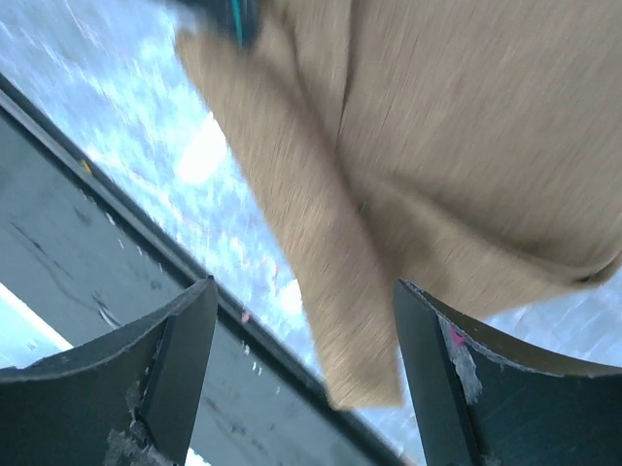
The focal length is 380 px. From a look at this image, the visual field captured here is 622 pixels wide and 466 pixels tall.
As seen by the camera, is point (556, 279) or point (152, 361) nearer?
point (152, 361)

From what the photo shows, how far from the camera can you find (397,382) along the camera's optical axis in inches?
8.32

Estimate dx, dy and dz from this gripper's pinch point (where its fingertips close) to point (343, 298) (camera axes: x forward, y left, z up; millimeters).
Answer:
(55, -20, -14)

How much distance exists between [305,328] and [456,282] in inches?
4.13

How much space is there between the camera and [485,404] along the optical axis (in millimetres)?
73

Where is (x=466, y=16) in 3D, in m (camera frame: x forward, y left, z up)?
(0.191, -0.080, 0.111)

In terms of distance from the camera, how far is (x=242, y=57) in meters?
0.20

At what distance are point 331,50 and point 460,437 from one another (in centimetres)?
19.3

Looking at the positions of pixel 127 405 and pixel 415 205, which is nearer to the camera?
pixel 127 405

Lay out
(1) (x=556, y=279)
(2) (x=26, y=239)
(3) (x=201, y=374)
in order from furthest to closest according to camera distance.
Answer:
(2) (x=26, y=239) → (1) (x=556, y=279) → (3) (x=201, y=374)

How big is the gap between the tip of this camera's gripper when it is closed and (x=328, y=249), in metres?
0.06

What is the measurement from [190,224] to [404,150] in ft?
0.48

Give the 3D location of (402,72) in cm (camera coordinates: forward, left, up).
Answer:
(20.5, -5.1, 8.8)

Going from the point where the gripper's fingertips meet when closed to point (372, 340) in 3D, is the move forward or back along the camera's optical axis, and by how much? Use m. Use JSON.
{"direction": "forward", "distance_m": 0.055}

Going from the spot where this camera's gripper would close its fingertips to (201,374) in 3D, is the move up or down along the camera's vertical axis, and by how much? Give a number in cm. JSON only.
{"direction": "down", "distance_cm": 2.6}

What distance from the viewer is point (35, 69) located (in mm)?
244

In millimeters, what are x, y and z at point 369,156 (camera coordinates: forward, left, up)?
(222, -35, 45)

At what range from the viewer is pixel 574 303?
225 mm

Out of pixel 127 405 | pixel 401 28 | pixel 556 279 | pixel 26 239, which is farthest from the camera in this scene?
pixel 26 239

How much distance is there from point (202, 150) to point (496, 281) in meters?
0.20

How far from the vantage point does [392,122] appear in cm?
21.4

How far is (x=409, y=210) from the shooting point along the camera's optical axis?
22.6cm

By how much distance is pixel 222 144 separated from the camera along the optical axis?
23.6 cm

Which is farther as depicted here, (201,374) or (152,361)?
(201,374)

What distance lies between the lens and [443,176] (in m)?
0.22

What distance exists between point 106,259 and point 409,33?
0.25 m

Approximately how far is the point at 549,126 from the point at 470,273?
0.09 meters
